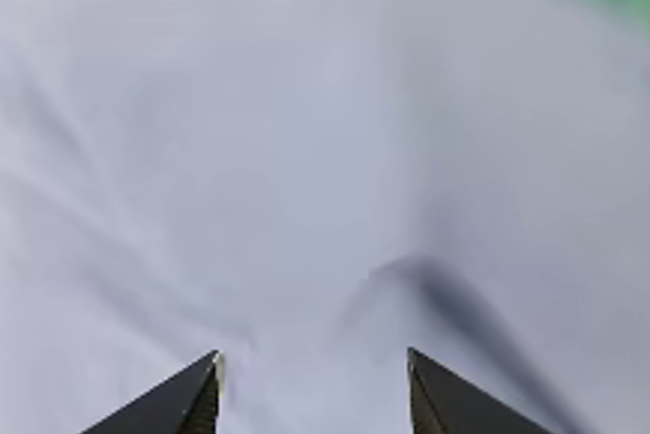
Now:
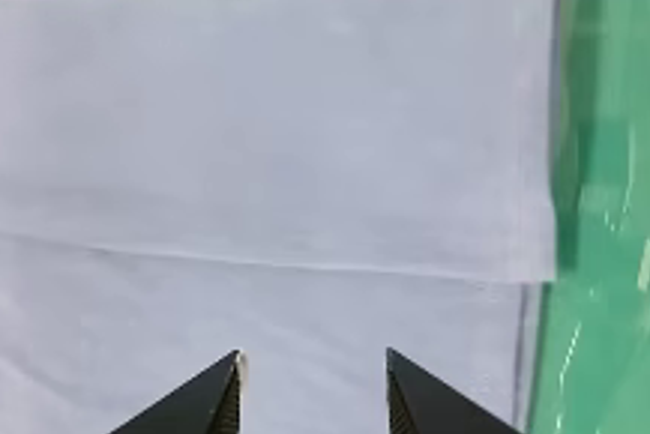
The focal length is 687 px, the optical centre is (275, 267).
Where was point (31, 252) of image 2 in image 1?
[185, 316]
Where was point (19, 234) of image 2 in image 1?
[174, 294]
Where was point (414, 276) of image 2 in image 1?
out of view
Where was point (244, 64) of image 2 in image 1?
[496, 140]
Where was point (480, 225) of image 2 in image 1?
out of view
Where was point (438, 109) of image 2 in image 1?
out of view
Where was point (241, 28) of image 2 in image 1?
[500, 98]
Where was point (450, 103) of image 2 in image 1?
out of view
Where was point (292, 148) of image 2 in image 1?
[542, 245]
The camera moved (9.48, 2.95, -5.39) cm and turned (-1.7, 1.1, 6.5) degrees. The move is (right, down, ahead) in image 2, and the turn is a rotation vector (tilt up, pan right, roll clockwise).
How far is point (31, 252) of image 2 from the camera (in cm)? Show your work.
Same point in image 1: (185, 316)
Lens distortion: small
Without the rotation = (185, 316) rotated by (1.7, -1.1, -6.5) degrees = (177, 306)
Disparity in x = 177 - 31 = 146 px
Pixels from centre = 177 - 275 = -98 px
Depth = (focal length × move right - pixels from centre × move ahead) / disparity = (687 × 9.48 - (-98) × (-5.39)) / 146 = (6512.76 - 528.22) / 146 = 5984.54 / 146 = 41.0 cm
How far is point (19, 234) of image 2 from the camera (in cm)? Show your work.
Same point in image 1: (174, 294)
Lens distortion: small
Without the rotation = (174, 294) rotated by (1.7, -1.1, -6.5) degrees = (163, 286)
Disparity in x = 163 - 19 = 144 px
Pixels from centre = 163 - 275 = -112 px
Depth = (focal length × move right - pixels from centre × move ahead) / disparity = (687 × 9.48 - (-112) × (-5.39)) / 144 = (6512.76 - 603.68) / 144 = 5909.08 / 144 = 41.0 cm
